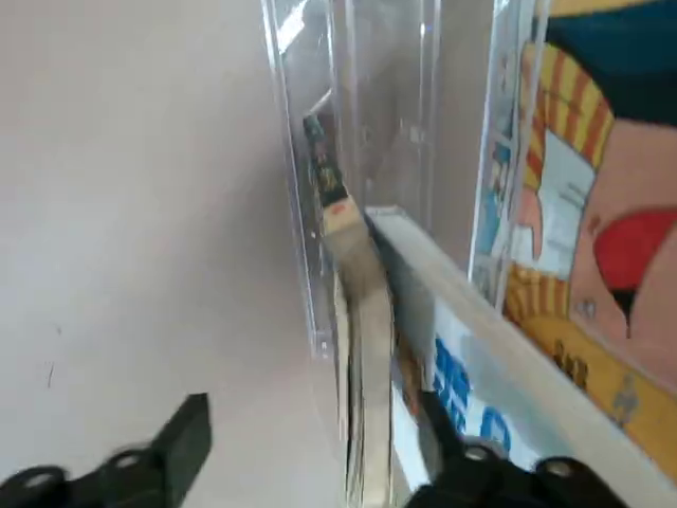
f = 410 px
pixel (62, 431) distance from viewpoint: 498 millimetres.
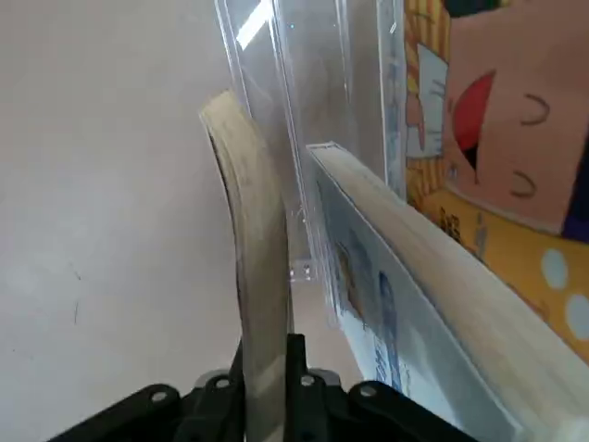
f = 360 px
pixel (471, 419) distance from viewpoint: 102 millimetres.
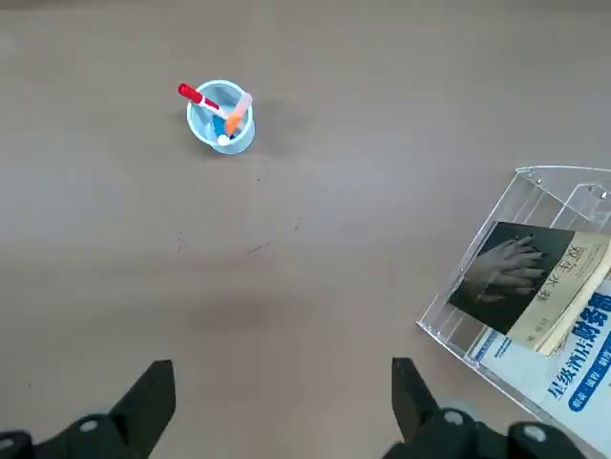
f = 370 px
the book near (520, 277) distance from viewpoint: 511 millimetres.
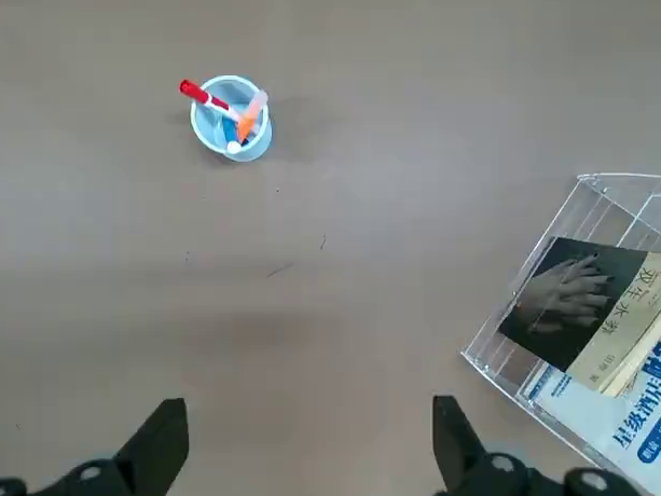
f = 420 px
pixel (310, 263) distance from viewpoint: 602 millimetres.
